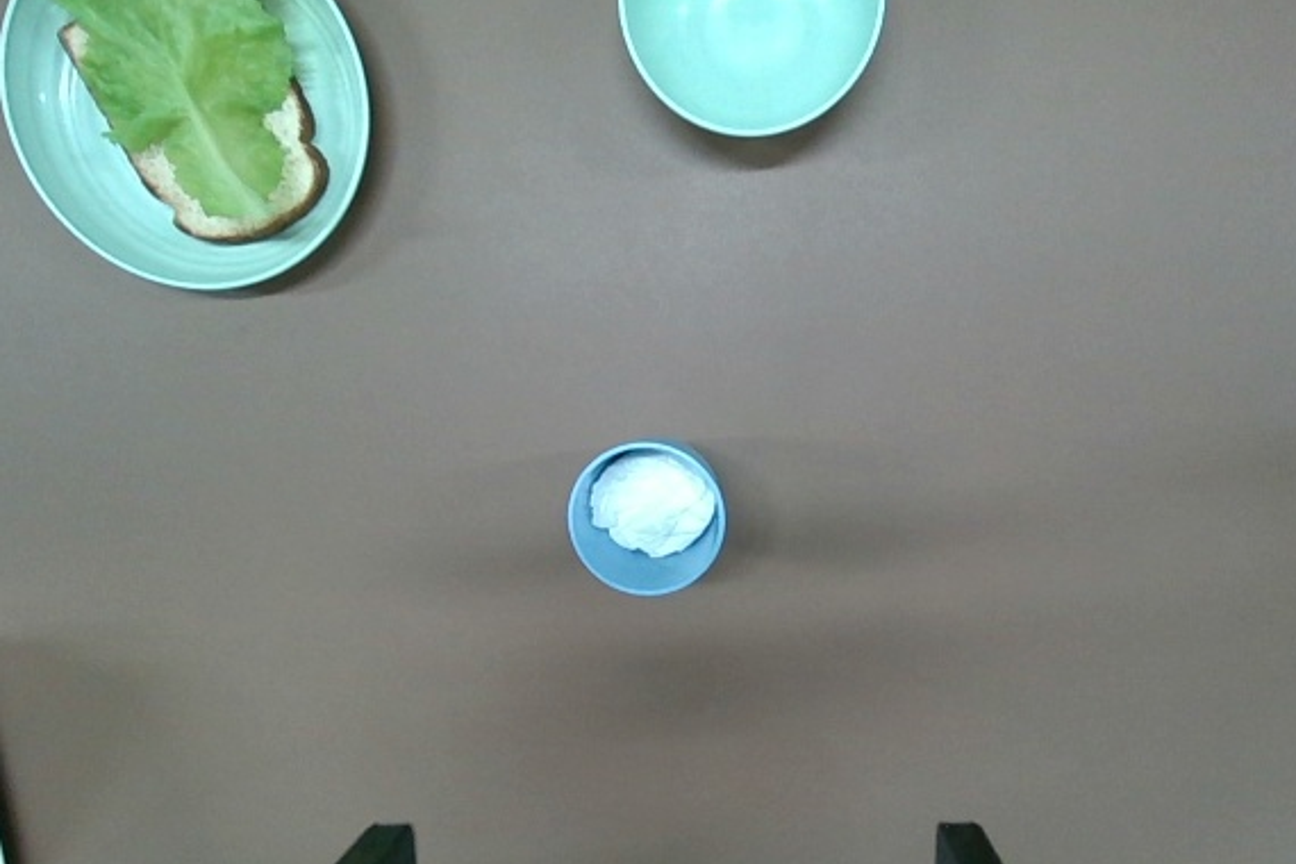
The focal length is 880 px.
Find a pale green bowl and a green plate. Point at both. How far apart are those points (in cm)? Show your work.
Pale green bowl: at (751, 32), depth: about 48.7 cm
Green plate: at (119, 201), depth: about 50.5 cm
Gap in the image plane: about 37.6 cm
Depth gap = 50.5 - 48.7 = 1.8 cm
Total distance = sqrt(gap in the image plane^2 + depth gap^2) = sqrt(37.6^2 + 1.8^2) = 37.6 cm
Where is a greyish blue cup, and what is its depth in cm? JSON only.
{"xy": [649, 517], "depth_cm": 50.5}
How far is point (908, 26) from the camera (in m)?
0.493
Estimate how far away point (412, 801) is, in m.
0.590
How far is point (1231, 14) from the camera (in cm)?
49.0
